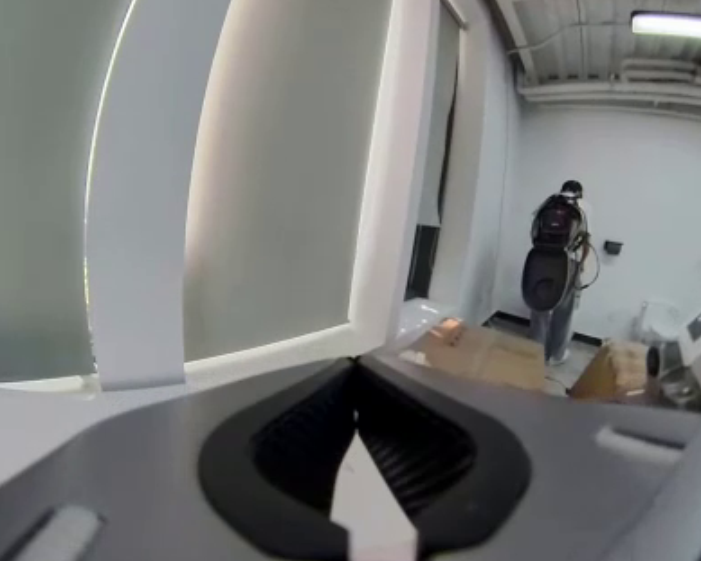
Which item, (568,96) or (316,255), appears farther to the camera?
(568,96)

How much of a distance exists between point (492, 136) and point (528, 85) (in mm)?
1205

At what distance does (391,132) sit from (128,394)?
1.243 metres

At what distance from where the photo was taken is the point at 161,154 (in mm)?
439

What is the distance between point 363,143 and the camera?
1.046m

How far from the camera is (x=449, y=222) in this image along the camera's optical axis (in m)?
1.752

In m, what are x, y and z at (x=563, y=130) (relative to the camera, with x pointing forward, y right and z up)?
(2.146, 2.297, 1.494)

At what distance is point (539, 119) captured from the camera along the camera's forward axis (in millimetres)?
2267

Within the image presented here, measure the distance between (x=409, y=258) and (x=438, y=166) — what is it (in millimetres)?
831

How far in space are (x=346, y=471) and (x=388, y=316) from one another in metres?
0.727

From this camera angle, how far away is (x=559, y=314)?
1930mm

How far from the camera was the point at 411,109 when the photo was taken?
96.5cm

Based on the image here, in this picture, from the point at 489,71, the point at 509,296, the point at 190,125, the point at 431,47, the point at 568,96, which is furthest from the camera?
the point at 509,296

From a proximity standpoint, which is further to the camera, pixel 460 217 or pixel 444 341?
pixel 460 217

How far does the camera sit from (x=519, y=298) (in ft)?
9.058

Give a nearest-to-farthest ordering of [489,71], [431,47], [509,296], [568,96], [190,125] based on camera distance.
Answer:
[190,125] < [431,47] < [489,71] < [568,96] < [509,296]

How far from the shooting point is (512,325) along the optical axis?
2741 mm

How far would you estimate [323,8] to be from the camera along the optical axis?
2.242ft

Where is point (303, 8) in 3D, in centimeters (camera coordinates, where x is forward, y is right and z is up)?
(63.6, -16.7, 92.5)

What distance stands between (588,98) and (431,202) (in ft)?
7.053

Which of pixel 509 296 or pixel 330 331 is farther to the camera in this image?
pixel 509 296

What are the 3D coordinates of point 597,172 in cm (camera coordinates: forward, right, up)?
(202.2, 252.4, 97.9)

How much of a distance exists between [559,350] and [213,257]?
263.7 centimetres
